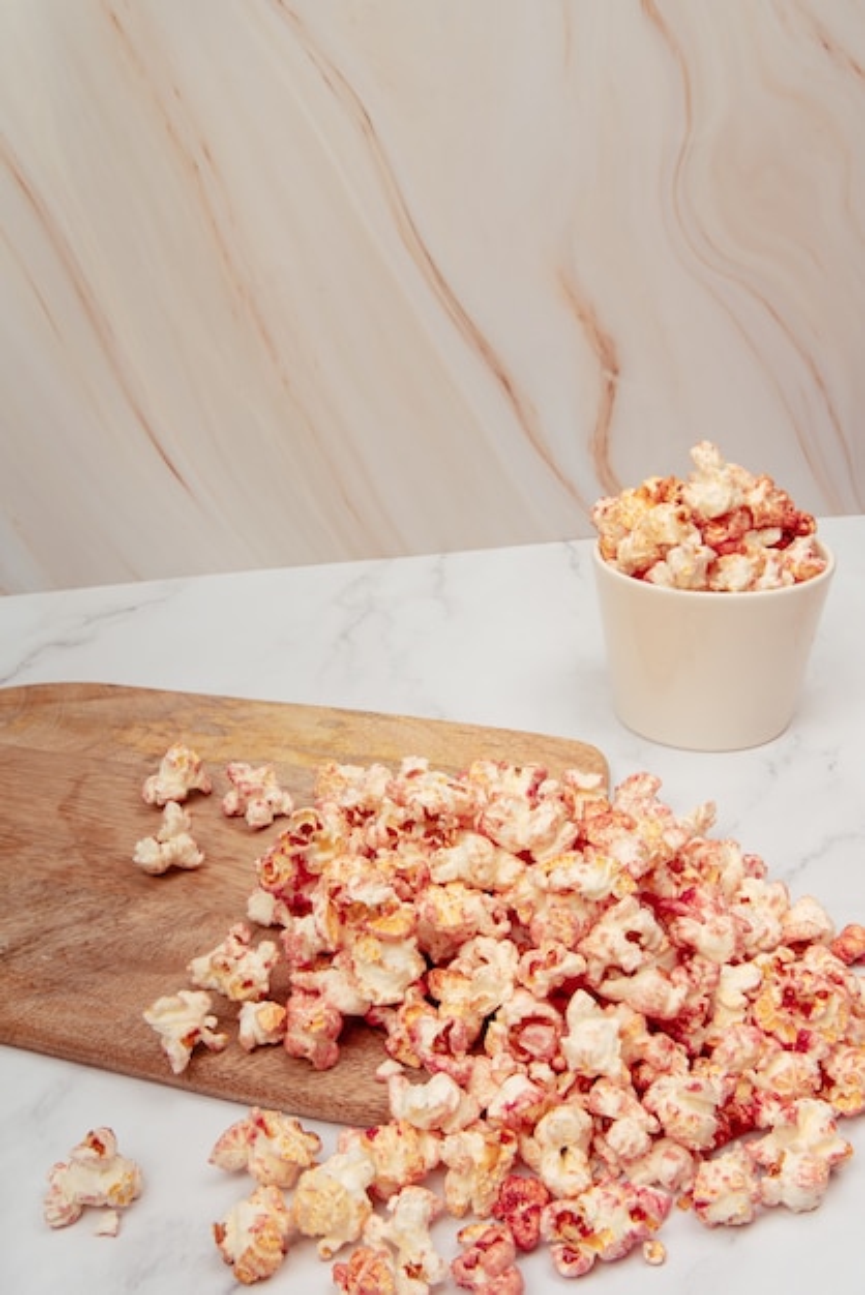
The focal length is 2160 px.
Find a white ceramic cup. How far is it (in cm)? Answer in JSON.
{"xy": [708, 658], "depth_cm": 81.0}
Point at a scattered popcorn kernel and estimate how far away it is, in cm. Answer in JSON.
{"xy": [601, 1223], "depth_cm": 62.4}
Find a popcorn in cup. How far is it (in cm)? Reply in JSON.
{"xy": [708, 603], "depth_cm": 79.2}
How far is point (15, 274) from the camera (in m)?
0.95
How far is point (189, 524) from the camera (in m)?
1.01
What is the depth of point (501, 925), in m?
0.69
